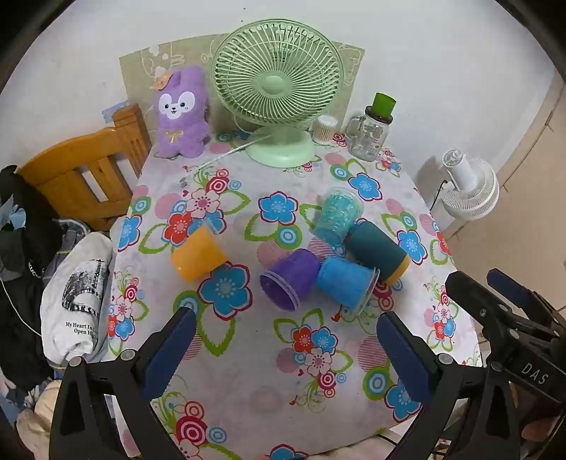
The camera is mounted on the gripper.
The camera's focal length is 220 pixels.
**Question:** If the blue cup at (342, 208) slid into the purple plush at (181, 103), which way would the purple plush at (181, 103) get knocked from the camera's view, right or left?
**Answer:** left

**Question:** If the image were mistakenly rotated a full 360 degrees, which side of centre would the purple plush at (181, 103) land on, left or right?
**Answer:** left

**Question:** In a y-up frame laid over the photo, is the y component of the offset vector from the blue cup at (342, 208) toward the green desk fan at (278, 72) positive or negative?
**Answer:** positive

